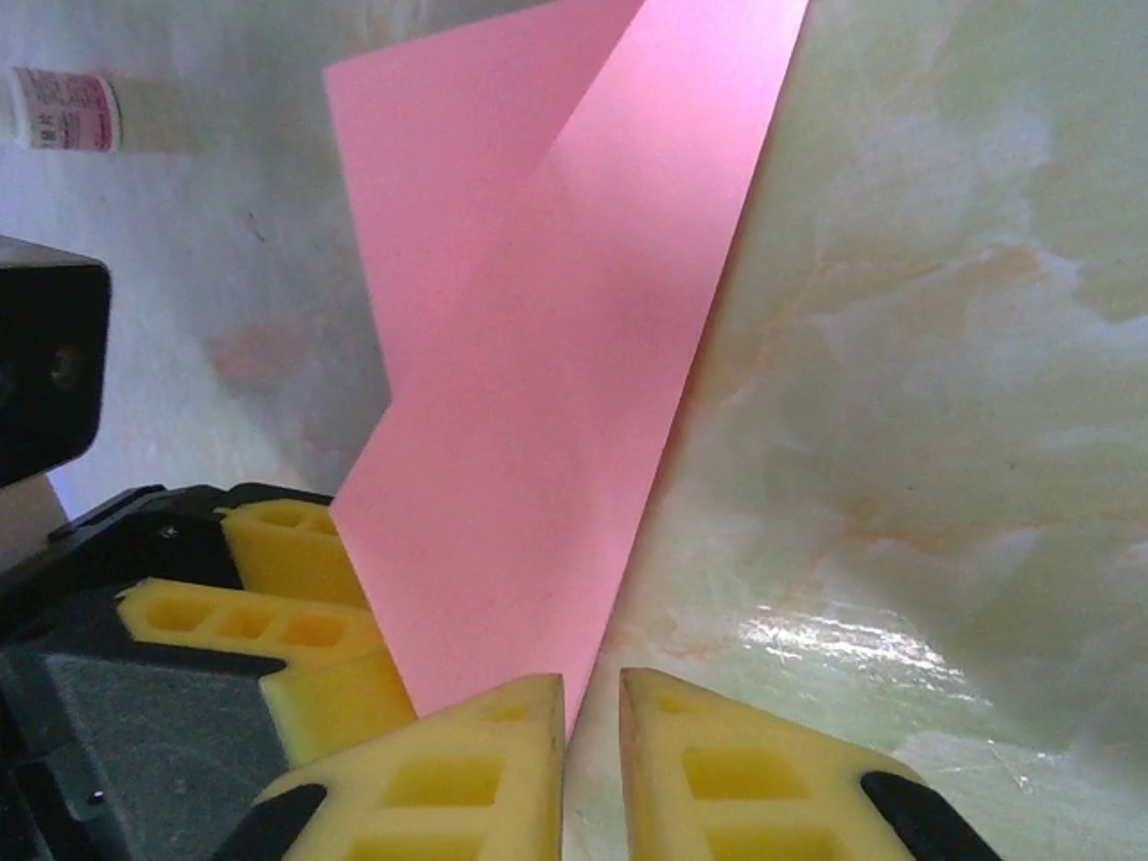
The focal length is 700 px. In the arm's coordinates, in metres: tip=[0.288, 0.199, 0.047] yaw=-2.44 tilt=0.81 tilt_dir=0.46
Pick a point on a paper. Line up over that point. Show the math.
Paper: pixel (592, 332)
Spot straight below the gripper: (739, 609)
Error right in the picture ~ -0.022 m
Error up in the picture ~ 0.046 m
Picture right, in the arm's axes = (cos(yaw), sin(yaw)) = (cos(-2.44), sin(-2.44)) = (-0.764, -0.645)
Picture up, in the arm's axes = (-sin(yaw), cos(yaw)) = (0.645, -0.764)
Move = error right * picture right + error up * picture up = -0.022 * (-0.764, -0.645) + 0.046 * (0.645, -0.764) = (0.046, -0.021) m
Goal = tip + move = (0.288, 0.199) + (0.046, -0.021) = (0.334, 0.178) m
Distance to move = sqrt(0.046**2 + (-0.021)**2) = 0.051 m
Already lined up (within 0.02 m)? 0.051 >= 0.02, so no
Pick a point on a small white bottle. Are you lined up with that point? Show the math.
Small white bottle: pixel (49, 108)
Spot straight below the gripper: (739, 609)
Error right in the picture ~ -0.282 m
Error up in the picture ~ 0.116 m
Picture right, in the arm's axes = (cos(yaw), sin(yaw)) = (cos(-2.44), sin(-2.44)) = (-0.764, -0.645)
Picture up, in the arm's axes = (-sin(yaw), cos(yaw)) = (0.645, -0.764)
Move = error right * picture right + error up * picture up = -0.282 * (-0.764, -0.645) + 0.116 * (0.645, -0.764) = (0.290, 0.093) m
Goal = tip + move = (0.288, 0.199) + (0.290, 0.093) = (0.578, 0.292) m
Distance to move = sqrt(0.290**2 + 0.093**2) = 0.305 m
Lined up (within 0.02 m)? 0.305 >= 0.02, so no
